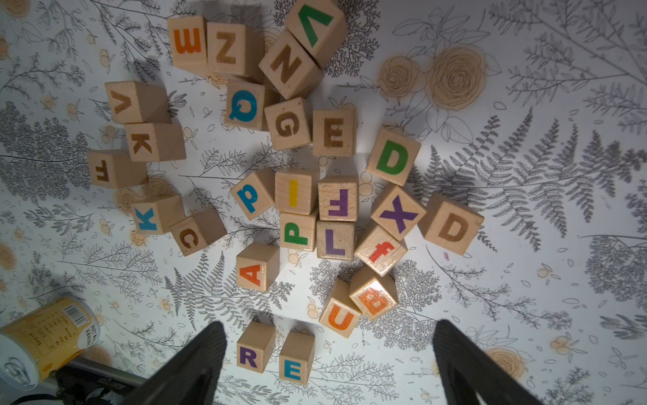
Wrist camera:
### How far forward must the end effector still travel before its fingertips come level with the plain-wood letter block located at <450, 224>? I need it in centimeters. Number only.
7.4

### Looking at the image, is the cube located at <257, 260> situated on the gripper's left or right?
left

### What is the depth gap between the gripper fingertips and the cube located at <257, 260>, along the approach direction only? I need it in centimeters. Number only.
9.3

### Where do I need to move, side to side and up and down, to be pointing at the plain-wood letter block located at <450, 224>? I need it in centimeters. Number only. Count right and up as positive.
[8.5, 0.5]

